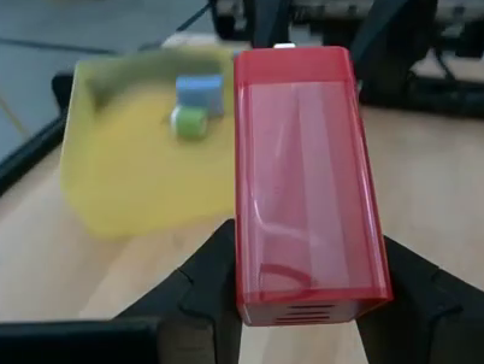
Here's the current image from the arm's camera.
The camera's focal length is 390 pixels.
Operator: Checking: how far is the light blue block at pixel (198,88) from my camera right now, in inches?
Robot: 18.1 in
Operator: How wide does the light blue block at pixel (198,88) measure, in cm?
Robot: 3.7 cm
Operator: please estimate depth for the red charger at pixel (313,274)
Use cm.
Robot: 6.8 cm
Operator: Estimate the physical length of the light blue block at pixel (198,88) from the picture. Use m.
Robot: 0.052 m
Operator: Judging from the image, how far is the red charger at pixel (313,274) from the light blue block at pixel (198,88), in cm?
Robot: 41.4 cm
